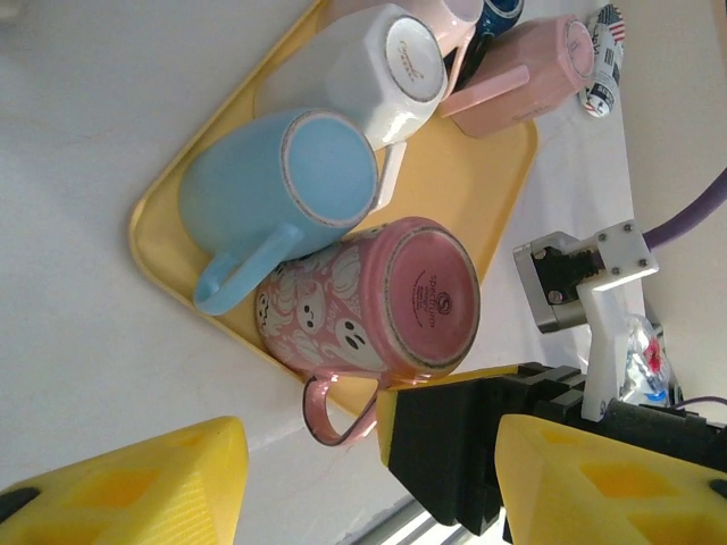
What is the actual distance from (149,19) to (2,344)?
197 millimetres

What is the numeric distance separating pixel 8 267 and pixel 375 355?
0.609 ft

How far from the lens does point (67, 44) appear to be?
237 millimetres

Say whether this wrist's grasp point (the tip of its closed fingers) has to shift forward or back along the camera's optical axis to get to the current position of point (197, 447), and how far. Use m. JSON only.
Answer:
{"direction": "back", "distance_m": 0.017}

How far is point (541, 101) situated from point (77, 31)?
0.337 metres

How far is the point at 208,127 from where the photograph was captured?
0.275 m

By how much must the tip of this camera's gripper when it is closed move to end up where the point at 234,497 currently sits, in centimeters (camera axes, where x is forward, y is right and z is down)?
(-0.6, -2.7, 1.0)

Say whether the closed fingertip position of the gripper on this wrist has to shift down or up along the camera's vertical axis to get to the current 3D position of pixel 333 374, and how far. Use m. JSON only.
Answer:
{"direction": "down", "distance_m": 0.027}

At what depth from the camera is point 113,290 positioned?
9.66 inches

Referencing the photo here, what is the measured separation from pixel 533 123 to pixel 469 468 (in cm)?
43.2

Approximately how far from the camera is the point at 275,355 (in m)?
0.298

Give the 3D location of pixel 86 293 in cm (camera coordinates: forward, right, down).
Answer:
(23.7, -14.9, 1.2)

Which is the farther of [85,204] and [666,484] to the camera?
[85,204]

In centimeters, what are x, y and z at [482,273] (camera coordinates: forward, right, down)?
(43.7, 11.5, 0.1)

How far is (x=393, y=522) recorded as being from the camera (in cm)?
36.4

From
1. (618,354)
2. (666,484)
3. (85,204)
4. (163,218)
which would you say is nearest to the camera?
(666,484)

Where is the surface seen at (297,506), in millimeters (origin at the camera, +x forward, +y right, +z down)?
(310, -47, 164)

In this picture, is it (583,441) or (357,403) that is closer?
(583,441)

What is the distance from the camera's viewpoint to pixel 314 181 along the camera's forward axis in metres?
0.206

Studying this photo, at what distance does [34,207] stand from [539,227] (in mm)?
476

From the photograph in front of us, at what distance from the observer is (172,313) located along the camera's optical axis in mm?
264

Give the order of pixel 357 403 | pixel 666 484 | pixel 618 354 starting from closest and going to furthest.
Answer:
1. pixel 666 484
2. pixel 618 354
3. pixel 357 403

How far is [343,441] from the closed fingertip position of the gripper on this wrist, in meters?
0.187

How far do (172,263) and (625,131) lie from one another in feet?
2.475

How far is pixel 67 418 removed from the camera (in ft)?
0.754

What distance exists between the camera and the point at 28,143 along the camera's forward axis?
22.5 centimetres

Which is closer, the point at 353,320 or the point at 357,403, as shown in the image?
the point at 353,320
